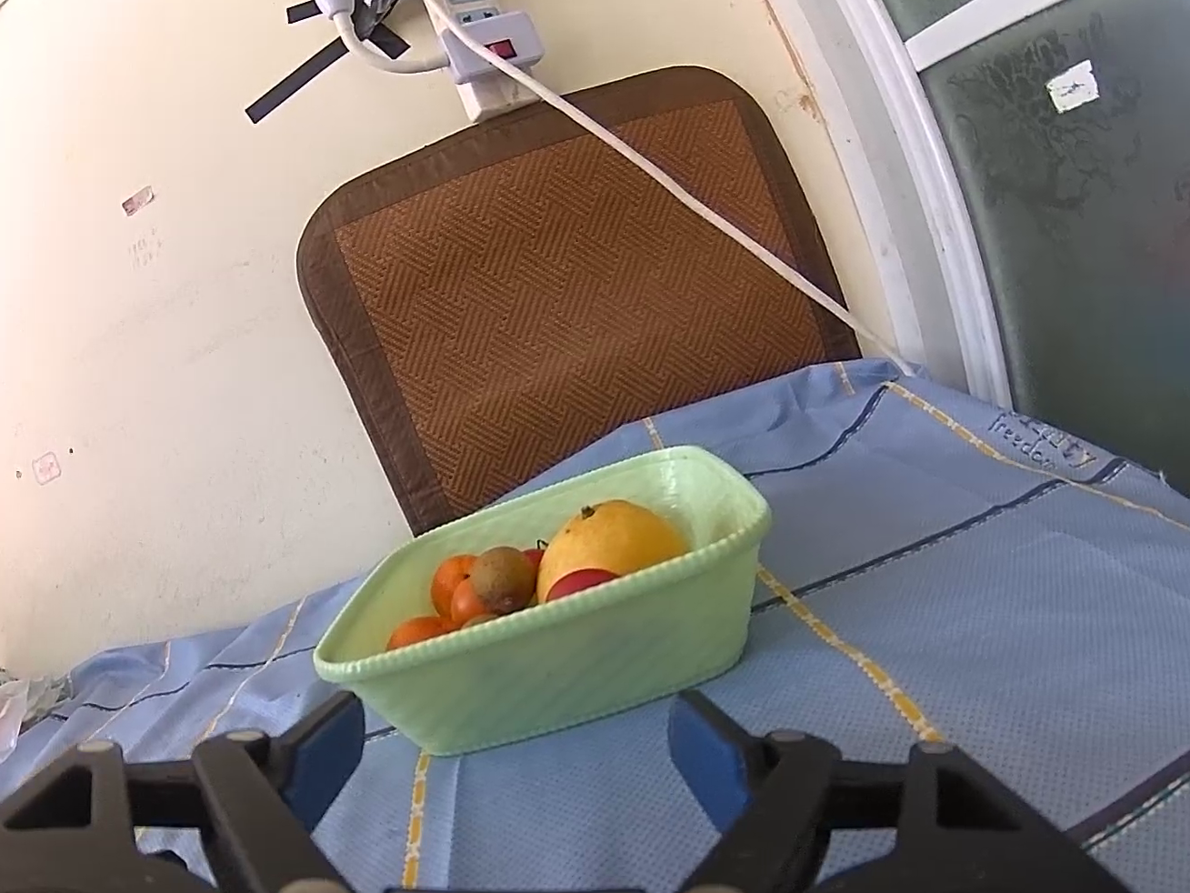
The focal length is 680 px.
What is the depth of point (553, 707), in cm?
22.7
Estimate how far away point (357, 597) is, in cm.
30.1
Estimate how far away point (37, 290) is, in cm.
47.6
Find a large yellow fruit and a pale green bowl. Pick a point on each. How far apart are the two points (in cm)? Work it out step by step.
Large yellow fruit: pixel (621, 537), depth ≈ 24.3 cm
Pale green bowl: pixel (557, 678), depth ≈ 22.0 cm
Difference across the image ≈ 5.2 cm
Depth difference = 24.3 - 22.0 = 2.3 cm
Straight-line distance = √(difference across the image² + depth difference²) = √(5.2² + 2.3²) = 5.7 cm
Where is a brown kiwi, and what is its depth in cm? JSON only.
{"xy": [503, 578], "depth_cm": 26.6}
